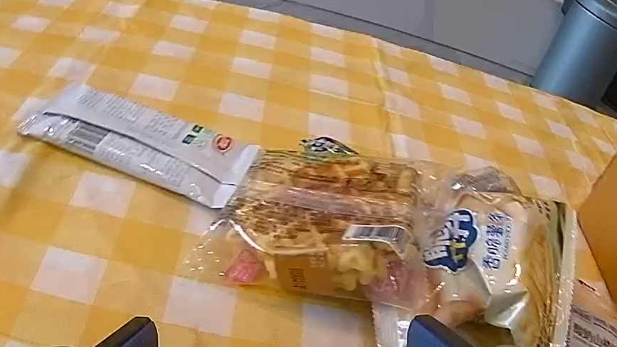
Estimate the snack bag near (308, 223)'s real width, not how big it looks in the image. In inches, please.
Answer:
I'd estimate 3.5 inches.
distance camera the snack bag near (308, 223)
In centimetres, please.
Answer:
23.3 centimetres.
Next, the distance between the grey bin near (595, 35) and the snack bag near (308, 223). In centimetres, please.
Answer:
About 155.3 centimetres, straight-line.
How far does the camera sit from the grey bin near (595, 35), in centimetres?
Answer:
Around 136.0 centimetres.
